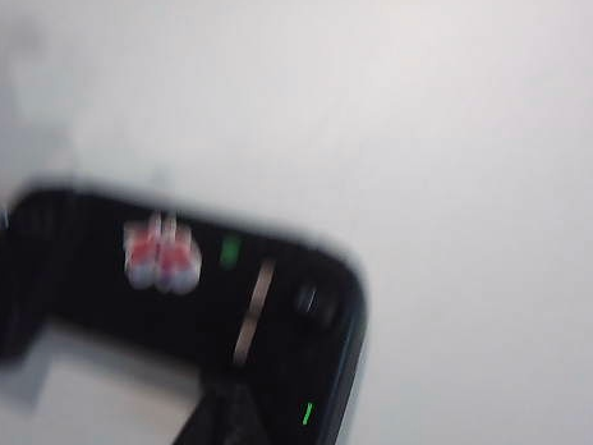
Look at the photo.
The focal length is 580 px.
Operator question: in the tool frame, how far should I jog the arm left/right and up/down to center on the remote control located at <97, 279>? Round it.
left 10 cm, down 13 cm
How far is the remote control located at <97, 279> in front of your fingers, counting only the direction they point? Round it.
18 cm
